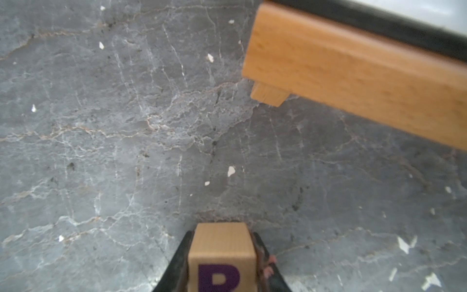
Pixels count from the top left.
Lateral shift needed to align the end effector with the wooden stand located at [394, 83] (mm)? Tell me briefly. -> 47 mm right or so.
